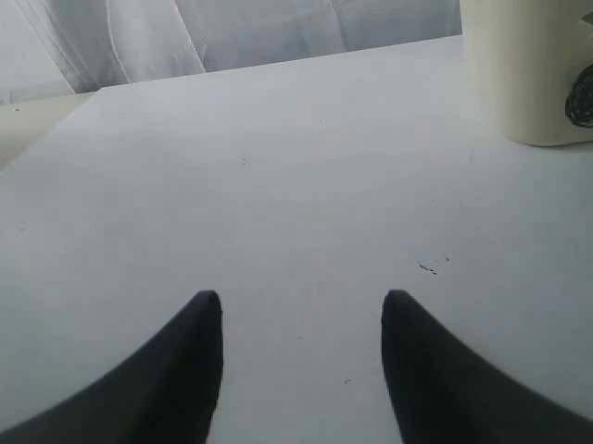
Which is farther out, the spot at pixel (126, 393) or the spot at pixel (268, 39)? Format: JSON
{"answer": "spot at pixel (268, 39)"}
Say whether the spot at pixel (113, 242) sits closer to the lens than the spot at pixel (531, 417) does. Format: JSON
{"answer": false}
Can you see whether the spot at pixel (129, 275) or the spot at pixel (128, 349) is farther from the camera? Format: JSON
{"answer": "spot at pixel (129, 275)"}
Based on this photo, what's the distance between the spot at pixel (126, 393) and the spot at pixel (20, 396) (cm)? A rough figure will do. Format: JSON
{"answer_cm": 30}
Guess how far the spot at pixel (20, 396) is from the lens. Give it in cm. A rough figure will do. Format: JSON
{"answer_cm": 30}
